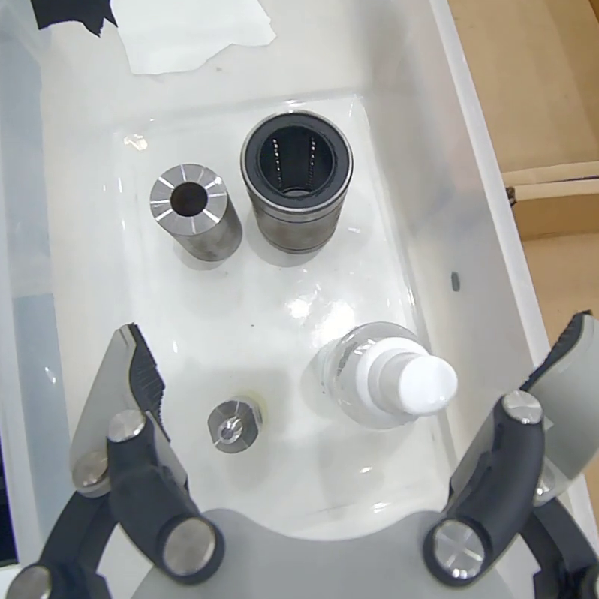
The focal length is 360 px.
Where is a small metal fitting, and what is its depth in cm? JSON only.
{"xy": [236, 425], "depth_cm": 16.3}
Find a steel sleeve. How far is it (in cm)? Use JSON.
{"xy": [194, 210], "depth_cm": 18.5}
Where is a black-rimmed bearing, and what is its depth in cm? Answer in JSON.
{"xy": [296, 178], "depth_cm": 21.1}
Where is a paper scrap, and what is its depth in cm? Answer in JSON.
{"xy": [191, 19], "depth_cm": 17.1}
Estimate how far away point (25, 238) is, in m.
0.13
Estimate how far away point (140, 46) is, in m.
0.18
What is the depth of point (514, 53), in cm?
26.3
